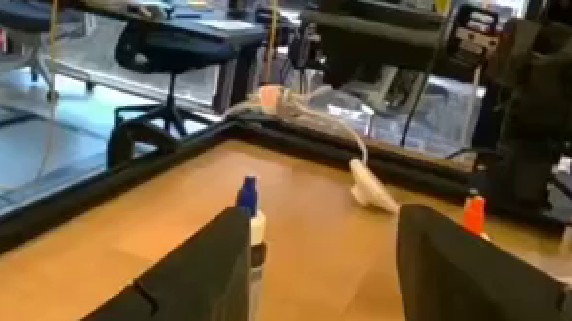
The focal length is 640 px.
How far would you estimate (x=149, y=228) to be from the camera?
0.556m

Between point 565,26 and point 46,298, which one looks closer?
point 46,298

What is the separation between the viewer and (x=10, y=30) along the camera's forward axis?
3.781 metres

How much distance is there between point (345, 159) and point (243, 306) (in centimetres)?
72.1

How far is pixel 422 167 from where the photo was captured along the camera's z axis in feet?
2.702

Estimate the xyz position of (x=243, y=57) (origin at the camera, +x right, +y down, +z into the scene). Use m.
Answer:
(-0.178, -0.426, 2.595)

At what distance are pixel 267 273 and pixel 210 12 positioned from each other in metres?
2.212

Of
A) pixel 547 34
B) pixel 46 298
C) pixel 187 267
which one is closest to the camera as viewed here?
pixel 187 267

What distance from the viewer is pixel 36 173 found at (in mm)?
2773

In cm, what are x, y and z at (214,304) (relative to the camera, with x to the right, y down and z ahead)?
(-0.8, 1.6, 7.0)

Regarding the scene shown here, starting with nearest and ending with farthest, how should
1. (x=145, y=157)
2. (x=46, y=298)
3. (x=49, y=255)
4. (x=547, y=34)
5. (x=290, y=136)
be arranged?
(x=46, y=298) → (x=49, y=255) → (x=547, y=34) → (x=145, y=157) → (x=290, y=136)

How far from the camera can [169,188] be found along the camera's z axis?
0.645 meters

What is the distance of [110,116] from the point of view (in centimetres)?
367.4

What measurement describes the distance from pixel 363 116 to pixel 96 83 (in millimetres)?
3296

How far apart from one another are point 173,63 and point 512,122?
2.294 meters

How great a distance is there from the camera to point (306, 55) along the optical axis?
49.74 inches

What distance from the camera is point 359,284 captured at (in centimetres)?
53.5

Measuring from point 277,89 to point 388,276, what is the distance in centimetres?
45.4

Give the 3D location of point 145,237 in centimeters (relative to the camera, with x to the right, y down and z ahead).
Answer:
(-12.0, 6.5, 53.9)

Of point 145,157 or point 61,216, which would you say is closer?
point 61,216

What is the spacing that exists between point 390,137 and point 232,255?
3.036 ft

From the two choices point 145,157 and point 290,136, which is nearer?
point 145,157

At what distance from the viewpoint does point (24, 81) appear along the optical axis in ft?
13.026
